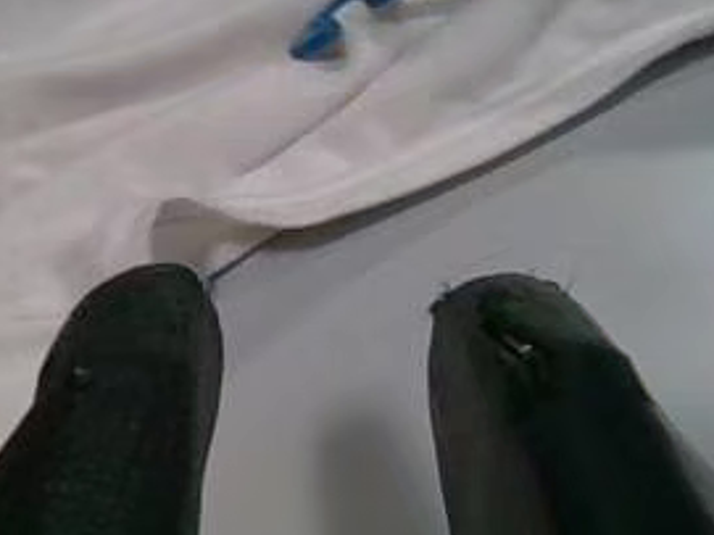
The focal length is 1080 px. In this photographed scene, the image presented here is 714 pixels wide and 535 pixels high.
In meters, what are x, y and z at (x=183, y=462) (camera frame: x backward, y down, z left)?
(-0.070, 0.013, 0.012)

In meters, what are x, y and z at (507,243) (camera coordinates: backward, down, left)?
(-0.181, -0.004, -0.025)

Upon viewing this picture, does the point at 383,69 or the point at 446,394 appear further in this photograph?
the point at 383,69

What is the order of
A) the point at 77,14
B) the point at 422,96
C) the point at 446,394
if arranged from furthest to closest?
the point at 77,14, the point at 422,96, the point at 446,394

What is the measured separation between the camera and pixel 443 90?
0.664 ft

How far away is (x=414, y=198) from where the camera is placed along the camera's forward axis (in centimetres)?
19.5

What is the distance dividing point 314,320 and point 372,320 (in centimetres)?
1.1

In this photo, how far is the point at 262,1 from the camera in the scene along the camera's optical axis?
0.244 meters

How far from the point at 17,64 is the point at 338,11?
83 mm

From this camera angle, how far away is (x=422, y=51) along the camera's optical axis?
0.690 ft

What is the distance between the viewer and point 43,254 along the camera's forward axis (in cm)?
22.1

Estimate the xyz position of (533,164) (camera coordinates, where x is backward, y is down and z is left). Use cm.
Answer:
(-19.0, -1.8, -3.0)

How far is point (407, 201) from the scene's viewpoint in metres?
0.196

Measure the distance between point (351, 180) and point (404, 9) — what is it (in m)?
0.047

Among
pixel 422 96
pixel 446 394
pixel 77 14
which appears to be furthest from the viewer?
pixel 77 14

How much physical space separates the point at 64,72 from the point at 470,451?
0.189 metres

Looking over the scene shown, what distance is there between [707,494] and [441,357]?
0.034 meters

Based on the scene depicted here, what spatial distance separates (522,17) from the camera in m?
0.206

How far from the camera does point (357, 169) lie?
0.660ft

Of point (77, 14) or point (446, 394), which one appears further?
point (77, 14)

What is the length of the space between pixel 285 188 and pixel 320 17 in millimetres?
51

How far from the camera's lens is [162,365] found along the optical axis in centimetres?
7.7
